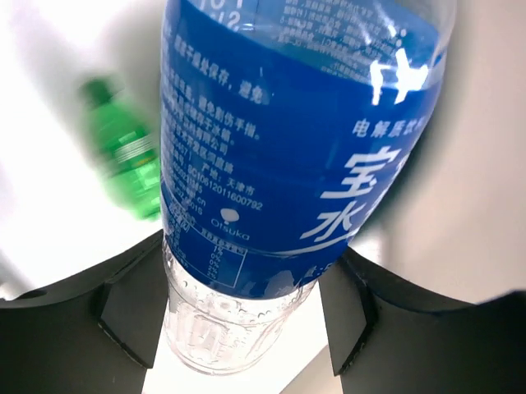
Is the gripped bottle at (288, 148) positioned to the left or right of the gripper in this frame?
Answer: Right.
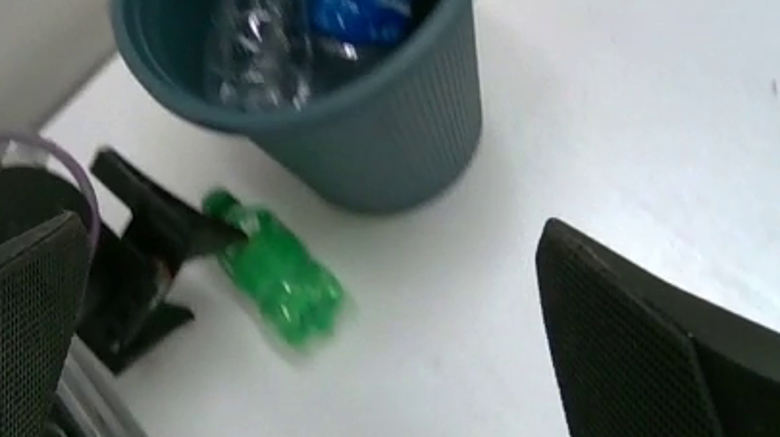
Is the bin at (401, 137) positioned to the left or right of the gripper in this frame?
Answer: Right.
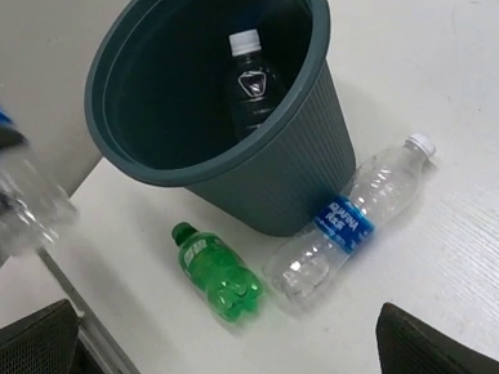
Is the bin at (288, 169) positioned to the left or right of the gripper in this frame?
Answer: Right.
